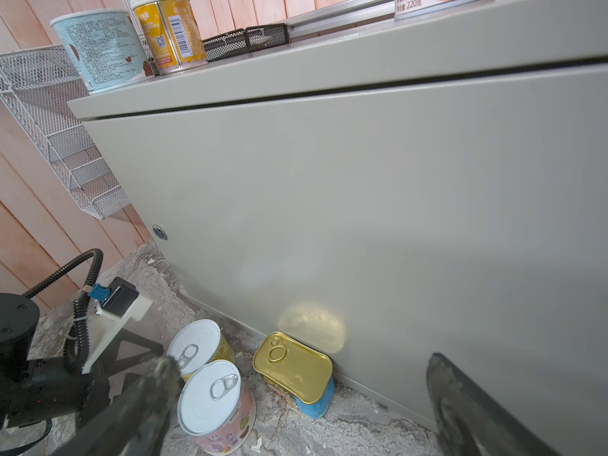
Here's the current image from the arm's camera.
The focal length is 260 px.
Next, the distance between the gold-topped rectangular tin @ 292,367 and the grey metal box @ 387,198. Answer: 24.8 centimeters
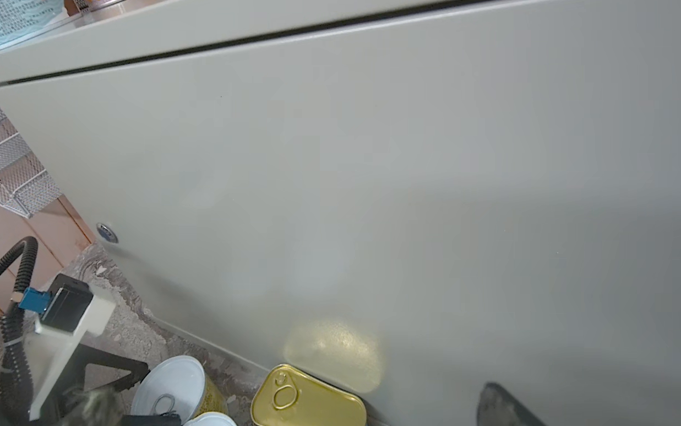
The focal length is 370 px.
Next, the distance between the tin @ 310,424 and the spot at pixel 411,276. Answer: 18.8 centimeters
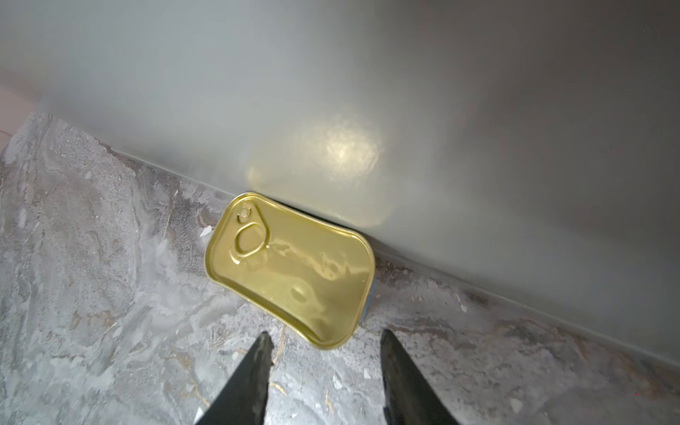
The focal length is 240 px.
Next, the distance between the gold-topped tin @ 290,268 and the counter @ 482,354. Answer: 11.6 centimeters
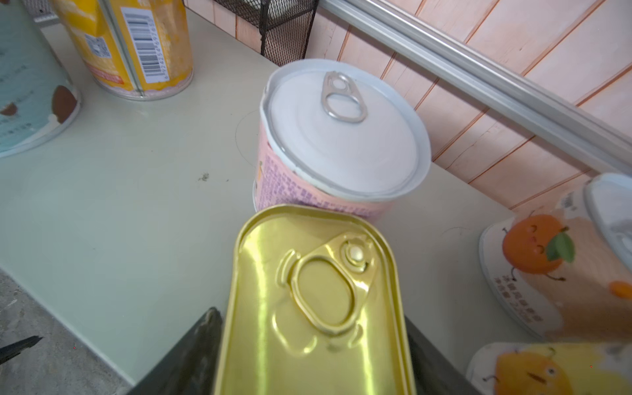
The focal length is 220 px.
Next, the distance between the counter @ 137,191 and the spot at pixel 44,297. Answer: 5.4 centimeters
